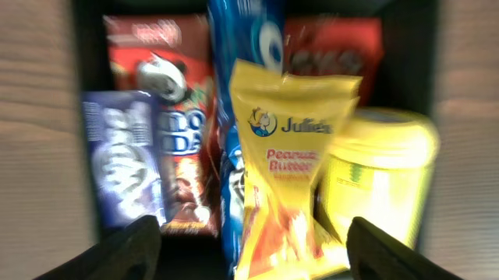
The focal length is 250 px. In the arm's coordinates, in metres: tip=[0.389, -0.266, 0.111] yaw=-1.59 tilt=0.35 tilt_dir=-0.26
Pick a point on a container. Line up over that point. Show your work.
Container: at (383, 148)
Where the gripper would land: (242, 189)
Error right in the image ~ 0.069 m
Error up in the image ~ 0.026 m
Image right, in the arm's axes = (cos(yaw), sin(yaw)) = (cos(-1.59), sin(-1.59)) = (-0.019, -1.000)
Image up, in the arm's axes = (-sin(yaw), cos(yaw)) = (1.000, -0.019)
Move = error right * image right + error up * image up = 0.069 * (-0.019, -1.000) + 0.026 * (1.000, -0.019) = (0.025, -0.069) m
Goal = tip + move = (0.389, -0.266) + (0.025, -0.069) = (0.414, -0.335) m
Length of the move = sqrt(0.025**2 + (-0.069)**2) = 0.073 m
Lined up before moving (within 0.02 m)? 0.073 >= 0.02, so no
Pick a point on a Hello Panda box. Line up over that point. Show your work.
Hello Panda box: at (160, 53)
Where the gripper would land: (242, 189)
Error right in the image ~ -0.046 m
Error up in the image ~ 0.076 m
Image right, in the arm's axes = (cos(yaw), sin(yaw)) = (cos(-1.59), sin(-1.59)) = (-0.019, -1.000)
Image up, in the arm's axes = (-sin(yaw), cos(yaw)) = (1.000, -0.019)
Move = error right * image right + error up * image up = -0.046 * (-0.019, -1.000) + 0.076 * (1.000, -0.019) = (0.077, 0.045) m
Goal = tip + move = (0.389, -0.266) + (0.077, 0.045) = (0.466, -0.221) m
Length of the move = sqrt(0.077**2 + 0.045**2) = 0.089 m
Lined up before moving (within 0.02 m)? 0.089 >= 0.02, so no
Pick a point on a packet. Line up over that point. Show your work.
Packet: at (291, 109)
Where the gripper would land: (242, 189)
Error right in the image ~ 0.022 m
Error up in the image ~ 0.045 m
Image right, in the arm's axes = (cos(yaw), sin(yaw)) = (cos(-1.59), sin(-1.59)) = (-0.019, -1.000)
Image up, in the arm's axes = (-sin(yaw), cos(yaw)) = (1.000, -0.019)
Move = error right * image right + error up * image up = 0.022 * (-0.019, -1.000) + 0.045 * (1.000, -0.019) = (0.045, -0.023) m
Goal = tip + move = (0.389, -0.266) + (0.045, -0.023) = (0.434, -0.289) m
Length of the move = sqrt(0.045**2 + (-0.023)**2) = 0.051 m
Lined up before moving (within 0.02 m)? 0.051 >= 0.02, so no
